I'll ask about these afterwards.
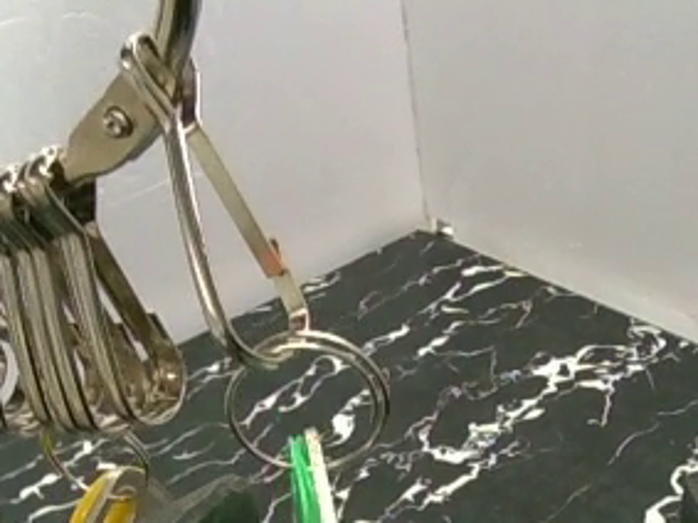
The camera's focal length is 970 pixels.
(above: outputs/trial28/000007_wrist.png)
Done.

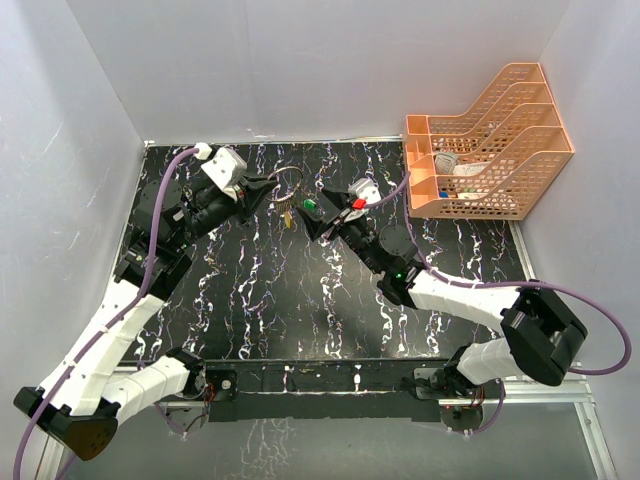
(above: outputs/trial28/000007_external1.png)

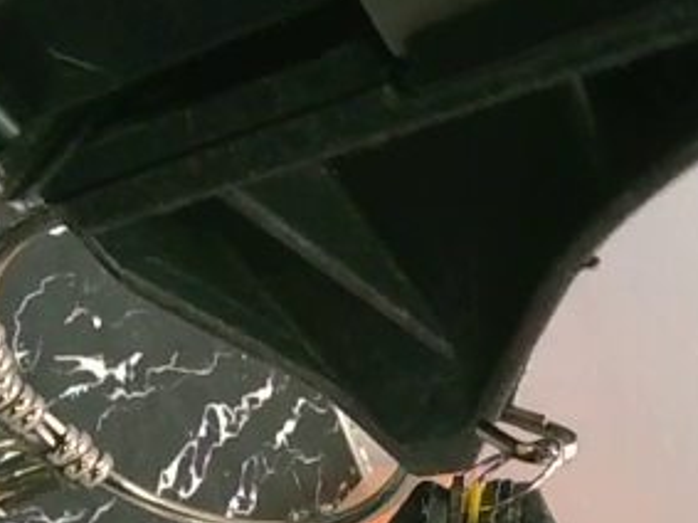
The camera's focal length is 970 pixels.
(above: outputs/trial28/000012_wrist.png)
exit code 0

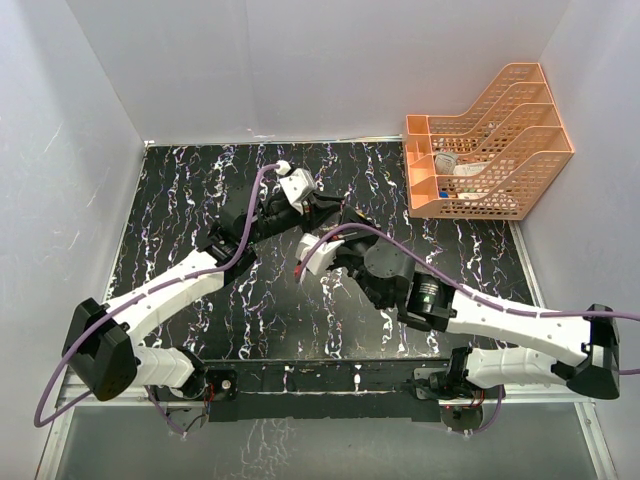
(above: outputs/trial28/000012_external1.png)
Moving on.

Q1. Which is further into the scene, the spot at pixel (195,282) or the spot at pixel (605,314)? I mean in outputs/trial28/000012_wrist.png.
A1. the spot at pixel (605,314)

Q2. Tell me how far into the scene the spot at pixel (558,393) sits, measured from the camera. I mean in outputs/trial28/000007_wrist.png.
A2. 648 millimetres

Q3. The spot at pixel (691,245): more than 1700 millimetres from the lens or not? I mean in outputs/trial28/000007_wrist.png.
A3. no

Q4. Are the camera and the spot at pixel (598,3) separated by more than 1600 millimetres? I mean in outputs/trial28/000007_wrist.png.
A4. no

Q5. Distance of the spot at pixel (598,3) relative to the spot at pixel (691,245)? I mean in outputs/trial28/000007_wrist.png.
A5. 185 millimetres

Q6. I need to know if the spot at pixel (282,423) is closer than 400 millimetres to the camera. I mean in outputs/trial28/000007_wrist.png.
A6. no

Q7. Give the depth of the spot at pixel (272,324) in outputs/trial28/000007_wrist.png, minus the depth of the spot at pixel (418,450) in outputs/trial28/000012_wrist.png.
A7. 620 millimetres

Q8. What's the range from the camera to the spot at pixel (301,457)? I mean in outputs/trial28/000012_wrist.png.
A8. 698 millimetres

